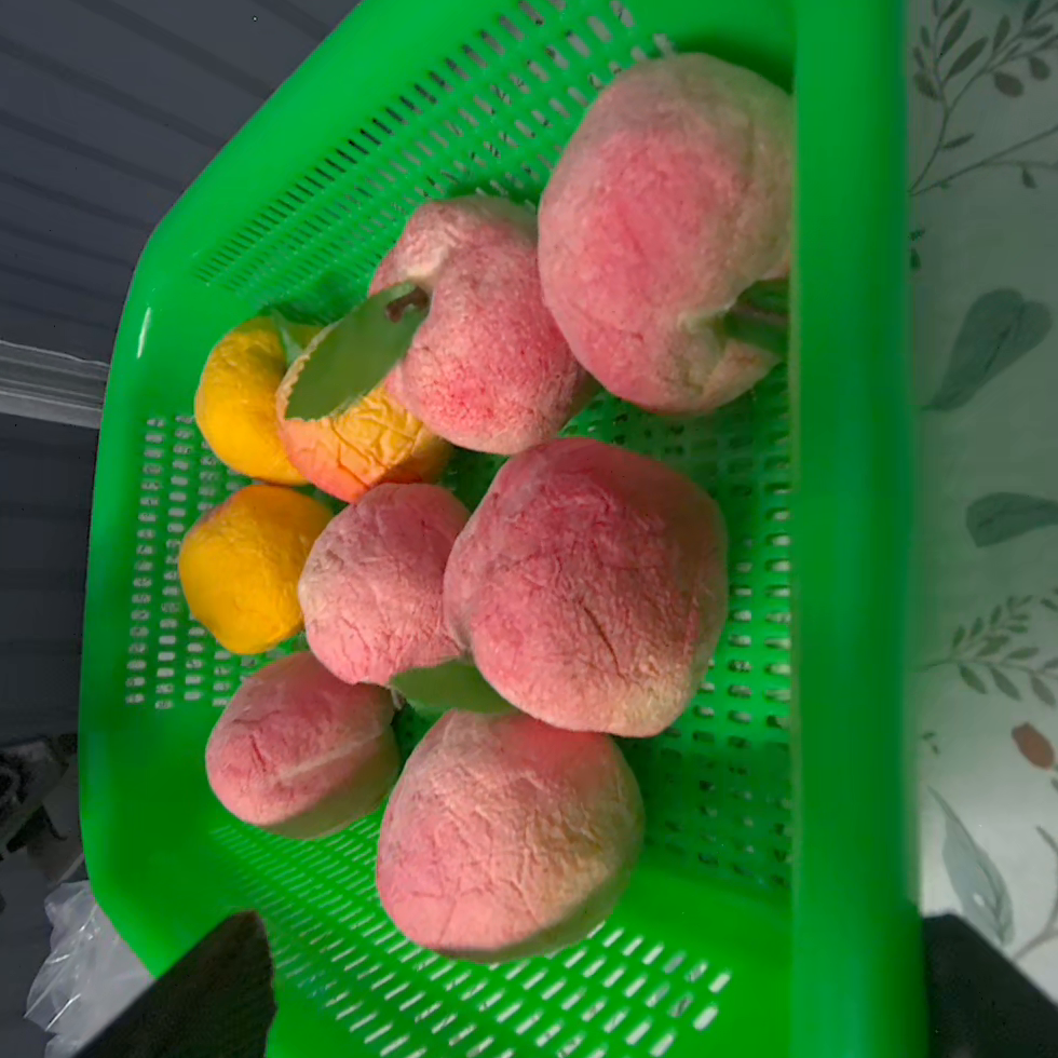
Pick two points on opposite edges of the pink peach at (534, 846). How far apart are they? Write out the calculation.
Actual size ≈ 6.0 cm
Endpoints: (386, 809), (630, 871)
Apparent size = √((630 − 386)² + (871 − 809)²) = 252 px
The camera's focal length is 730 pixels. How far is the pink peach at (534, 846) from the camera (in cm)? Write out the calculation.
Distance = focal length × actual size / apparent size = 730 × 6.0 / 252 = 17.4 cm
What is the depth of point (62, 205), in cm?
46.2
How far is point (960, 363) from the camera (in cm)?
17.9
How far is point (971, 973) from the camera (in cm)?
8.2
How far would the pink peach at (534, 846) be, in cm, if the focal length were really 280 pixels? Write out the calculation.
Distance = focal length × actual size / apparent size = 280 × 6.0 / 252 = 6.7 cm
